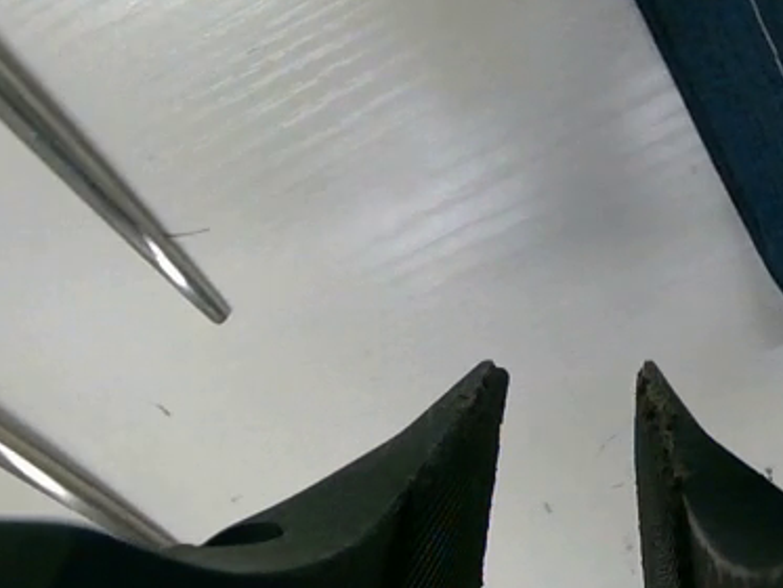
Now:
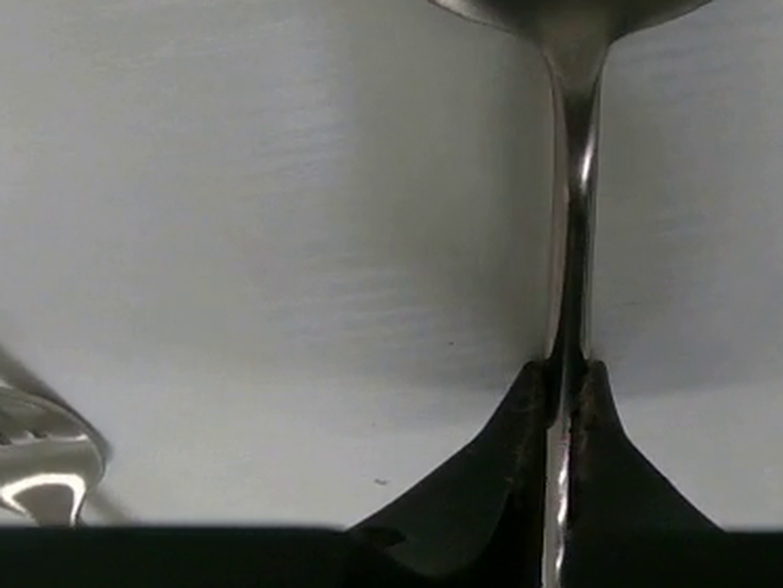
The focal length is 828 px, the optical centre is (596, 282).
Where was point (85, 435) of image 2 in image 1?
out of view
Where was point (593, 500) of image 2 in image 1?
on the gripper
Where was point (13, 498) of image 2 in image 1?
out of view
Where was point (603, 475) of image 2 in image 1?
on the gripper
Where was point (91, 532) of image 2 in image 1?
on the gripper
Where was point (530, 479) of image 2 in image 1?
on the gripper
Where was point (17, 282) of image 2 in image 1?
out of view
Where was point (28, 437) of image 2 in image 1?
out of view
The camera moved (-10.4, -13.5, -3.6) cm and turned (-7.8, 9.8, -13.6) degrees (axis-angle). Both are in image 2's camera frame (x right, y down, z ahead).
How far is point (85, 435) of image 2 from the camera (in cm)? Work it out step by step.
In image 1: out of view, so can't triangulate
Estimated depth ~ 14.2 cm
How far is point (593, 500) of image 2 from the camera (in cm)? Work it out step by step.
In image 1: it moves with the camera, so can't triangulate
Estimated depth ~ 8.6 cm
